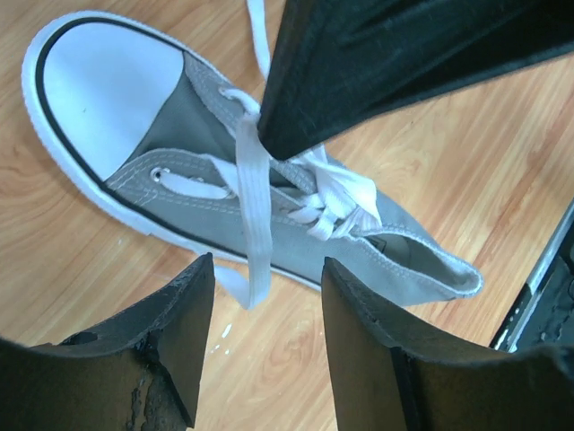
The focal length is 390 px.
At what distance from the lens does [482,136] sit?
0.333m

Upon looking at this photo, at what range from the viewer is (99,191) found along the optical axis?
0.175m

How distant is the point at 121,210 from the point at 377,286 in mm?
149

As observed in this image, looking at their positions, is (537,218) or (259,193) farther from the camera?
(537,218)

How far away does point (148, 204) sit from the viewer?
183 mm

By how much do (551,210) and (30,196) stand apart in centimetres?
42.8

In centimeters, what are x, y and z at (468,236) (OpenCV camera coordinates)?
(15.2, 1.8, 32.9)

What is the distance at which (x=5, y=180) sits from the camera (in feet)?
0.597

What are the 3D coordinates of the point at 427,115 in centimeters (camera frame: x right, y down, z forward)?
(10.8, -7.7, 30.3)

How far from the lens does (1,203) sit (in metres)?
0.181

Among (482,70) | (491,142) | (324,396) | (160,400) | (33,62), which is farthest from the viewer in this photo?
(491,142)

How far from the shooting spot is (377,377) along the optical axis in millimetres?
76

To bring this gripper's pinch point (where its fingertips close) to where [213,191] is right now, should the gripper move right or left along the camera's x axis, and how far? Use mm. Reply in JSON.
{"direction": "left", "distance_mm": 27}

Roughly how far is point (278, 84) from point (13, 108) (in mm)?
158

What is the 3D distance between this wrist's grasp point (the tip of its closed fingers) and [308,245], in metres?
0.061

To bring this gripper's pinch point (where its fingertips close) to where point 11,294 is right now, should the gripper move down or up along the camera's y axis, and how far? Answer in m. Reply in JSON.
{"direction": "down", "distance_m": 0.020}

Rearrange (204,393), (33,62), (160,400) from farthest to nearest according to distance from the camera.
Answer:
1. (204,393)
2. (33,62)
3. (160,400)

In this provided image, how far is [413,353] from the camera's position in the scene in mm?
66

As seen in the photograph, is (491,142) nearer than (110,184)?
No

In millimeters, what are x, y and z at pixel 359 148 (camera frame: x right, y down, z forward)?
(50, -47, 276)

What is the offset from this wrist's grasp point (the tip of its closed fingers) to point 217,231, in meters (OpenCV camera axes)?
(-0.028, -0.011, 0.050)

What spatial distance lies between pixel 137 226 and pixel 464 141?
264mm

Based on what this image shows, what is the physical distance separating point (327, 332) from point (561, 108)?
381 mm

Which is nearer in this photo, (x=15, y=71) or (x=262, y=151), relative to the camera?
(x=262, y=151)

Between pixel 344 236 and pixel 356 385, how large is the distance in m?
0.117

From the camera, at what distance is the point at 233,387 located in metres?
0.240

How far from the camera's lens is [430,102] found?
11.95 inches
